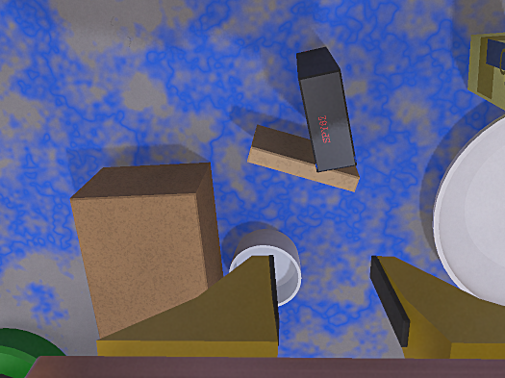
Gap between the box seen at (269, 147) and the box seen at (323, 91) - 0.4 inches
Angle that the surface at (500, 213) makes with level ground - 0 degrees
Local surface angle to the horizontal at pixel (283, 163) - 0 degrees
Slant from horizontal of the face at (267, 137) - 90 degrees
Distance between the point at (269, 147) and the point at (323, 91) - 2.4 inches
